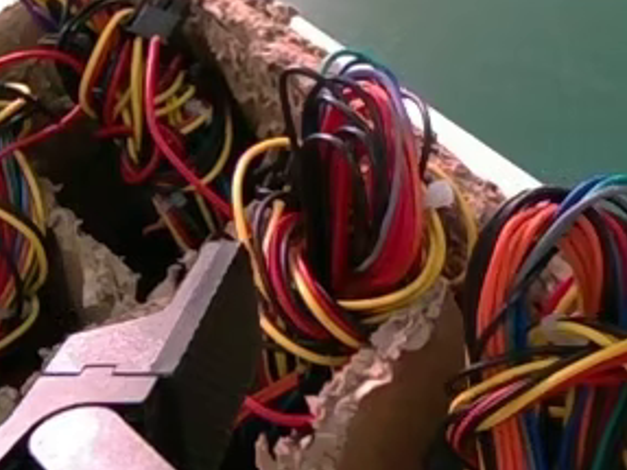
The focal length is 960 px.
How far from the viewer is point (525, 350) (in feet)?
0.614

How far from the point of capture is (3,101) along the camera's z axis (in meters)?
0.278

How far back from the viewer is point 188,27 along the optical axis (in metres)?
0.299

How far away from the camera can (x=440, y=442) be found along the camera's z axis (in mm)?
220

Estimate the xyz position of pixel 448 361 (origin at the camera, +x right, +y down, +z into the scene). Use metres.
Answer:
(0.031, 0.029, 0.214)

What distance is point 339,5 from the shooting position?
1.736 metres

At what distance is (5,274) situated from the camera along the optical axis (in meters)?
0.281

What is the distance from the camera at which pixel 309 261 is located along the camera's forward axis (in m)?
0.218

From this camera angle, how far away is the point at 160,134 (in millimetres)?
281

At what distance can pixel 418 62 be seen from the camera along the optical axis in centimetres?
159.3

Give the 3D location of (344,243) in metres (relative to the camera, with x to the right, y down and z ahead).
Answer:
(0.008, 0.002, 0.212)
